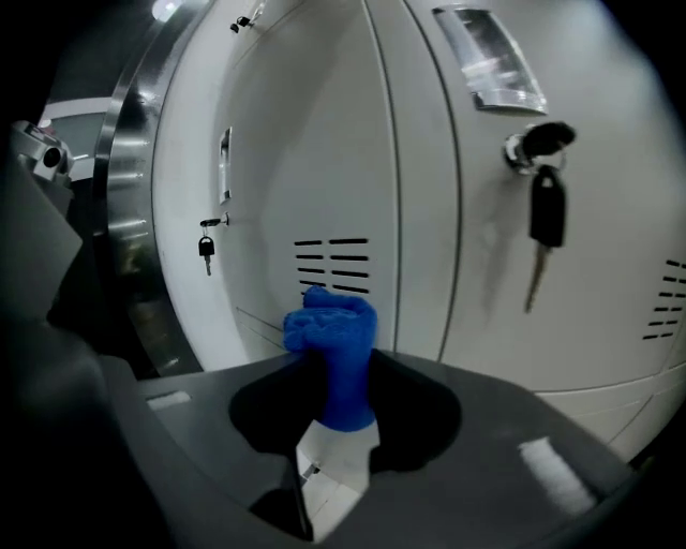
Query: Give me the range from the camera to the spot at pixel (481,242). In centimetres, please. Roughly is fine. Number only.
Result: 7
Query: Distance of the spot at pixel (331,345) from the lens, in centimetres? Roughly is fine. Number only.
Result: 9
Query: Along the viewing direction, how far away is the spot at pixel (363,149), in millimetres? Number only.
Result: 85
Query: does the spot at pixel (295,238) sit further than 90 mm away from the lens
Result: yes
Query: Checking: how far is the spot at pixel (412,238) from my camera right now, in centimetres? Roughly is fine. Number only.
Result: 9
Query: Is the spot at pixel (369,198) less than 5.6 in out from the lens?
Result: yes
